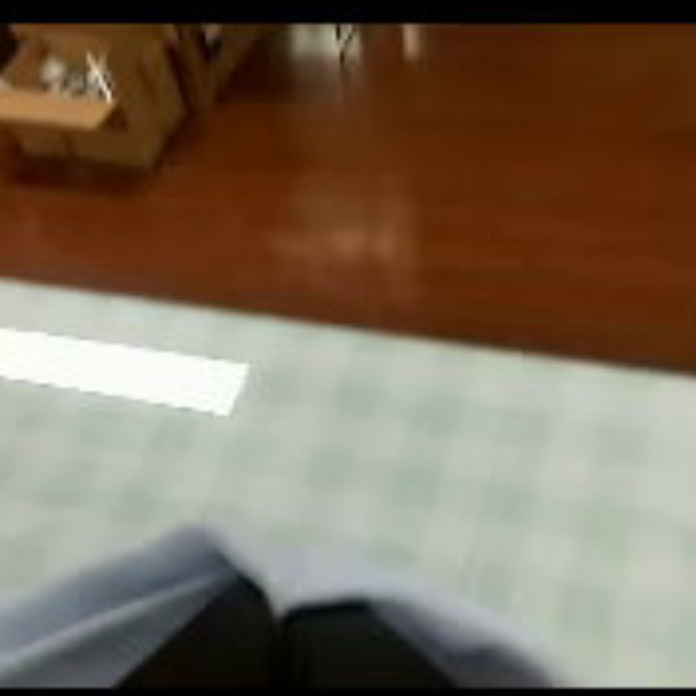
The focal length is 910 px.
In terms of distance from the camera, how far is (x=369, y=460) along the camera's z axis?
78.4 centimetres

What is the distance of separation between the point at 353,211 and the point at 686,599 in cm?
147.4

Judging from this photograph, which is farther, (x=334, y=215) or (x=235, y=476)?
(x=334, y=215)

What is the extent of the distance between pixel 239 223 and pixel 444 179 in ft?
1.543

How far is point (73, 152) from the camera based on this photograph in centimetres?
228.5

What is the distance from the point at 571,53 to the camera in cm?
232.2

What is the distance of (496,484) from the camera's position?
2.472 feet

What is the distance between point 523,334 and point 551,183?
437 mm

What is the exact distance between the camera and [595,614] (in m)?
0.673

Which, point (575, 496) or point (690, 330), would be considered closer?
point (575, 496)

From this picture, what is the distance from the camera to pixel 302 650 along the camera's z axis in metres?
0.161

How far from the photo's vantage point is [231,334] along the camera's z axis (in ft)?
2.958

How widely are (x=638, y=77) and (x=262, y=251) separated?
980 mm

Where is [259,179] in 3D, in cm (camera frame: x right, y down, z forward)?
(-21.1, -39.7, 216.0)

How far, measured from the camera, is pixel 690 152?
203.5 cm

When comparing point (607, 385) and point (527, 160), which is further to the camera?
point (527, 160)

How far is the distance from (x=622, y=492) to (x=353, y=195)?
1.436 meters

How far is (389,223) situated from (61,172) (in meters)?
0.870

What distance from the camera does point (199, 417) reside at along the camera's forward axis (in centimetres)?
83.6

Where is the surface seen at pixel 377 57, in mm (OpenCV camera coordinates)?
(74, -755, 2430)

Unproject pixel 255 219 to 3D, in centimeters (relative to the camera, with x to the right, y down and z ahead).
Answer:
(-21.1, -29.1, 206.9)
